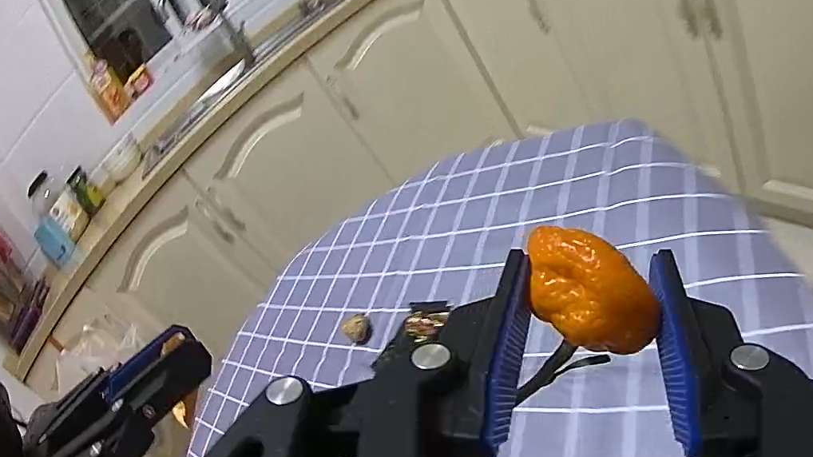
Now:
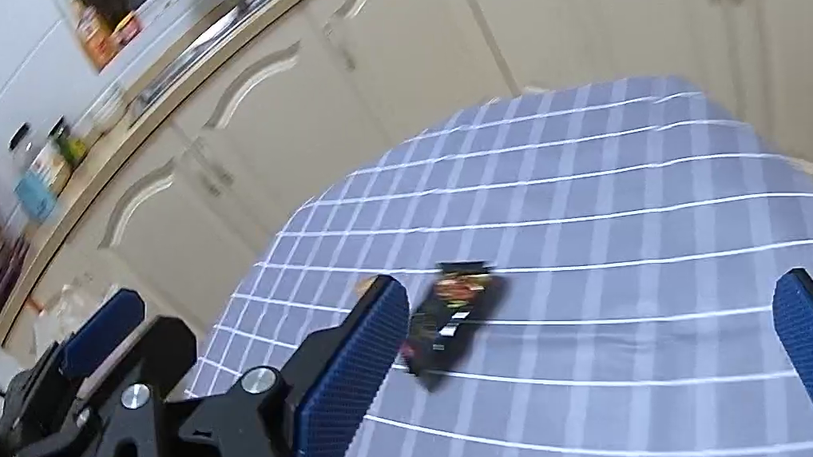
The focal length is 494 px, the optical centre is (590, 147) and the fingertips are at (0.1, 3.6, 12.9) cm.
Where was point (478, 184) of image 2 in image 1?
[449, 230]
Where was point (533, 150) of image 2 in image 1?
[496, 197]
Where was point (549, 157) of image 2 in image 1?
[511, 204]
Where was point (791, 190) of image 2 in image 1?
[725, 228]
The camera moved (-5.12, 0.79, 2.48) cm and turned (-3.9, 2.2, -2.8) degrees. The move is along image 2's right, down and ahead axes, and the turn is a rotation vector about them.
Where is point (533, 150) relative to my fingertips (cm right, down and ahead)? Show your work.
In image 1: (496, 197)
Lens distortion: small
With the camera's turn undone = (496, 197) rotated by (3.9, -2.2, 2.8) degrees = (475, 158)
Disparity in x = 475 - 533 = -58 px
Pixels from centre = 475 - 590 = -115 px
Depth = (focal length * move right - pixels from centre * move ahead) / disparity = (494 * (-5.12) - (-115) * 2.48) / (-58) = (-2529.28 - (-285.2)) / (-58) = -2244.08 / (-58) = 38.7 cm
Right of the camera = (x - centre x) * depth / focal length = (533 - 590) * 38.7 / 494 = -4.5 cm
Down from the camera = (y - centre y) * depth / focal length = (150 - 147) * 38.7 / 494 = 0.2 cm
From the fingertips = (right, down, depth) - fingertips = (-4.5, 0.2, 38.7) - (0.1, 3.6, 12.9) = (-4.6, -3.4, 25.8) cm
Would closing now pinch that exact spot? no
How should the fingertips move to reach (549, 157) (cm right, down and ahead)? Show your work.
In image 1: (511, 204)
Lens distortion: small
With the camera's turn undone = (511, 204) rotated by (3.9, -2.2, 2.8) degrees = (490, 166)
Disparity in x = 490 - 549 = -59 px
Pixels from centre = 490 - 590 = -100 px
Depth = (focal length * move right - pixels from centre * move ahead) / disparity = (494 * (-5.12) - (-100) * 2.48) / (-59) = (-2529.28 - (-248)) / (-59) = -2281.28 / (-59) = 38.7 cm
Right of the camera = (x - centre x) * depth / focal length = (549 - 590) * 38.7 / 494 = -3.2 cm
Down from the camera = (y - centre y) * depth / focal length = (157 - 147) * 38.7 / 494 = 0.8 cm
From the fingertips = (right, down, depth) - fingertips = (-3.2, 0.8, 38.7) - (0.1, 3.6, 12.9) = (-3.3, -2.8, 25.8) cm
Would closing now pinch that exact spot? no
